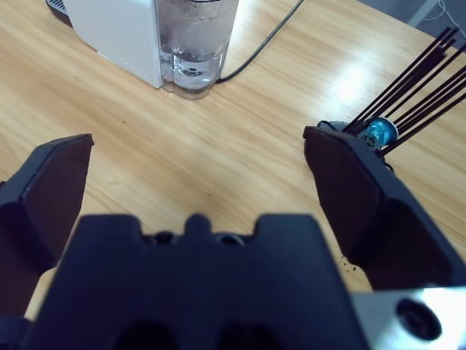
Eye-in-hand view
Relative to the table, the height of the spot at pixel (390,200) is 10.8 in.
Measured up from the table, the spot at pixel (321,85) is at 0.0 in.
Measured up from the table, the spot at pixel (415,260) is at 10.8 in.
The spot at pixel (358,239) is 10.2 in above the table.
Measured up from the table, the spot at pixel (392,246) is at 10.5 in.
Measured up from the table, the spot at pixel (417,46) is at 0.0 in.
